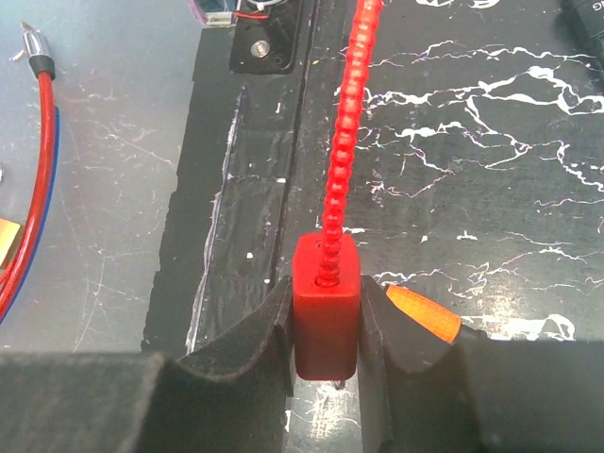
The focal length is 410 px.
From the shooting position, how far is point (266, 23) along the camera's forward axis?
0.437 metres

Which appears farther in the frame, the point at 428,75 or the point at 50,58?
the point at 50,58

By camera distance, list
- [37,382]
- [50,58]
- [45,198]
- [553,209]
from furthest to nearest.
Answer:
[50,58] → [45,198] → [553,209] → [37,382]

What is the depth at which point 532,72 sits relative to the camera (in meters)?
0.344

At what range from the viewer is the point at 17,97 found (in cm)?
52.4

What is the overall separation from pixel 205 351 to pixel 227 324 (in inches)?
12.29

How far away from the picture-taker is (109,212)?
44.5 centimetres

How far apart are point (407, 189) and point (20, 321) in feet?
1.376

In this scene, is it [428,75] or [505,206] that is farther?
[428,75]

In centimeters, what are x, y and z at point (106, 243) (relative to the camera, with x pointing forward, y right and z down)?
(43.7, -20.1, 1.8)

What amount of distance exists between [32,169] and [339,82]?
0.363m

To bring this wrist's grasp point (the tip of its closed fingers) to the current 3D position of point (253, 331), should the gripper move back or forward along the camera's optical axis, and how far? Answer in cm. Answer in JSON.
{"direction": "back", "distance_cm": 5.7}

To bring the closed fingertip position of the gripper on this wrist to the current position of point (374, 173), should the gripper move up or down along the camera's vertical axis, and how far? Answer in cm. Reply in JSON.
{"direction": "up", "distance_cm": 6.9}

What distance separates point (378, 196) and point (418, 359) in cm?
29.9

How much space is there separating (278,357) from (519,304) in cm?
28.2

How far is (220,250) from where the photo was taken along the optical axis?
398mm

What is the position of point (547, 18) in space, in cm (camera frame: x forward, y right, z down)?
(35.0, 22.1, -18.7)

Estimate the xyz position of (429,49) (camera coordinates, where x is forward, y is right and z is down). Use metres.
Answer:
(0.378, 0.121, -0.167)

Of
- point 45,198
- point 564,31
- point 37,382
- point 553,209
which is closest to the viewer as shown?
point 37,382

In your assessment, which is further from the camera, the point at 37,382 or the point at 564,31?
the point at 564,31

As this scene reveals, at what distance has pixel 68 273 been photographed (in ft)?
1.455

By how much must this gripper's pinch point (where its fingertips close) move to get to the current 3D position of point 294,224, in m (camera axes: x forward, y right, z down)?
(0.235, -0.016, -0.023)

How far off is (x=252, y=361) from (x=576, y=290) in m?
0.318

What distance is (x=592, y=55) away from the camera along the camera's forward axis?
1.087ft

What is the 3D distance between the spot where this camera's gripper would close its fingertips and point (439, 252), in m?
0.215

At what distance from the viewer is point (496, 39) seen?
360mm

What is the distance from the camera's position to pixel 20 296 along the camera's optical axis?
0.455 meters
